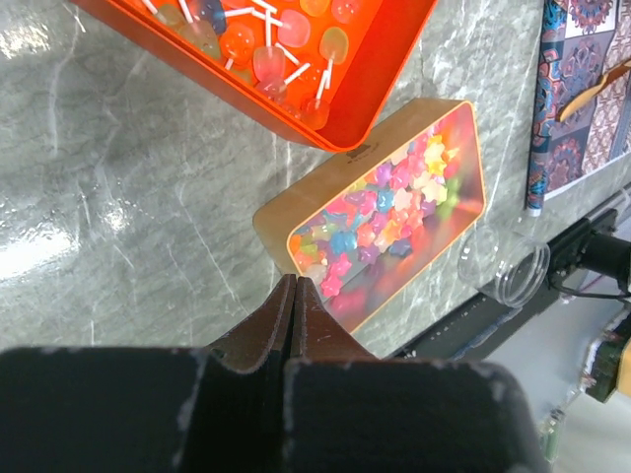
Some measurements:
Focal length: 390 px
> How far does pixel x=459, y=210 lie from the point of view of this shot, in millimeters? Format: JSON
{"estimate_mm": 374}
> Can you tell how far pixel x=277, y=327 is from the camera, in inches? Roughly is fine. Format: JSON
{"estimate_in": 4}
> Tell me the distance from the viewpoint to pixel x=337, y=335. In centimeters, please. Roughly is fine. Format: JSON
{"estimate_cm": 9}
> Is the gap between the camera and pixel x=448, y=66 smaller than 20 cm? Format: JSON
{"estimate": false}
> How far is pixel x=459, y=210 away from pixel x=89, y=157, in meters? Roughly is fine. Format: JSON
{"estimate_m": 0.31}
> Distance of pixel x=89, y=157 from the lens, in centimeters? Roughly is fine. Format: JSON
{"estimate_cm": 21}
